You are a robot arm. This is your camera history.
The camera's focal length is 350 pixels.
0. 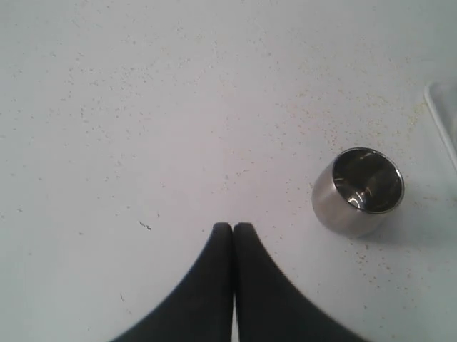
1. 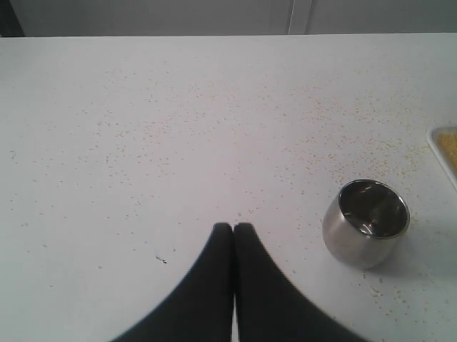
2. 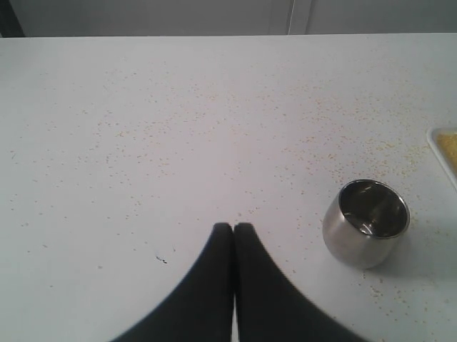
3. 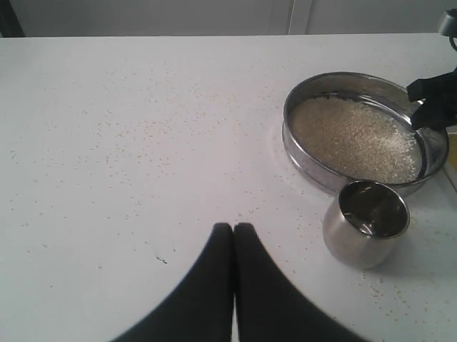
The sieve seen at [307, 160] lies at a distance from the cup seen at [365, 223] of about 3.9 inches.
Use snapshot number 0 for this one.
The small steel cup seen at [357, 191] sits 14.9 inches from the camera.
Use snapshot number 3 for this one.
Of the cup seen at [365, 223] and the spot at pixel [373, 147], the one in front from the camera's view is the cup seen at [365, 223].
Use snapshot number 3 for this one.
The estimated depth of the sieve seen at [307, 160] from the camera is 17.3 inches.
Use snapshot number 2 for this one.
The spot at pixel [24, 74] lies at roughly 22.9 inches from the camera.
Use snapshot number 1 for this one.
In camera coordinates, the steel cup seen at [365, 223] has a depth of 15.4 inches.
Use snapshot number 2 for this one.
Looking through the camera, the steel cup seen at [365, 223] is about 15.5 inches away.
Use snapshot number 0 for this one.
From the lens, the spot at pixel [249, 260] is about 3.5 inches away.
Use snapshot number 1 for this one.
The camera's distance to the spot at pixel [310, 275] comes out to 14.5 inches.
